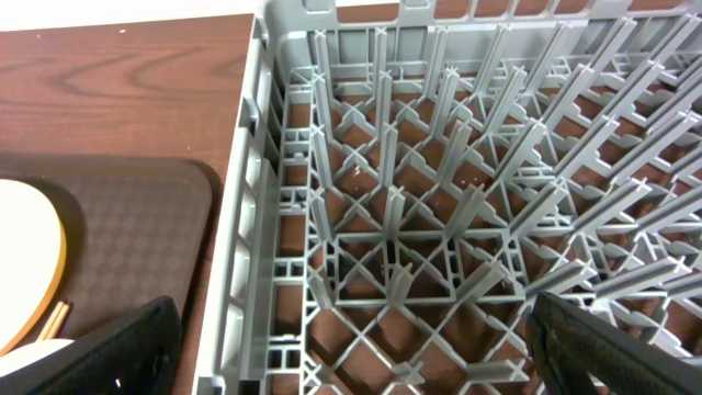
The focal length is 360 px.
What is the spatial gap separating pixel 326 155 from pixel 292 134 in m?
0.05

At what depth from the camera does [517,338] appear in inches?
10.05

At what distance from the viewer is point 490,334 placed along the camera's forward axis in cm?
26.9

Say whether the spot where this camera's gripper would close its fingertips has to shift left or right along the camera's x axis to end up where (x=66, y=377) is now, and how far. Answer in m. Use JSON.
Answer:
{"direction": "left", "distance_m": 0.046}

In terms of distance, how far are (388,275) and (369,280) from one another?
0.054 ft

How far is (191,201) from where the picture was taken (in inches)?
13.28

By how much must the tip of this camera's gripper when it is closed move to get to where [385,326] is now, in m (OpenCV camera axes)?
(0.030, 0.067, 0.181)

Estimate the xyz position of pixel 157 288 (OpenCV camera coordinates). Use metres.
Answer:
(-0.161, 0.078, 0.299)

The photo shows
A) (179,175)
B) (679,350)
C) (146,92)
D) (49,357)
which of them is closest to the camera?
(49,357)

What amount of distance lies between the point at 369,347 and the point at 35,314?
0.877ft

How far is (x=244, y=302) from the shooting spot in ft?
0.76

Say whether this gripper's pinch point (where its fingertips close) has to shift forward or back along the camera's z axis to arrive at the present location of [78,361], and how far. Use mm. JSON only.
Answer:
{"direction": "back", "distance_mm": 33}

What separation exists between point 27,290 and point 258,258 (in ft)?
0.69

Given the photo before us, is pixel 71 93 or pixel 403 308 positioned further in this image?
pixel 71 93

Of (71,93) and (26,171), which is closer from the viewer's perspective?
(26,171)

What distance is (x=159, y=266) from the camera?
30.8cm

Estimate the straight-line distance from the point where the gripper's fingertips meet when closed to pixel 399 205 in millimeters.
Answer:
169

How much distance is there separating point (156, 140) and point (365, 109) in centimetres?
22.4

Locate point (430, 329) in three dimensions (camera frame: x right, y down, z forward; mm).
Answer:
(62, 100, 265)

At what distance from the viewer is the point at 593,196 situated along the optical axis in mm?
307

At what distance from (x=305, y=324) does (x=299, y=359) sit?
0.03 m

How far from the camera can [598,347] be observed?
0.232 ft

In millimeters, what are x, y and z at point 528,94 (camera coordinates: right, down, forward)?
(187, -105, 367)

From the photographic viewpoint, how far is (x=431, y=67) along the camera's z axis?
36.7 cm

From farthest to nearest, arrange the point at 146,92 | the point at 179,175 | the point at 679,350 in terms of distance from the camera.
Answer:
1. the point at 146,92
2. the point at 179,175
3. the point at 679,350

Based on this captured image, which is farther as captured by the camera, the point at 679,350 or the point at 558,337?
the point at 679,350

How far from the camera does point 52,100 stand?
41.0cm
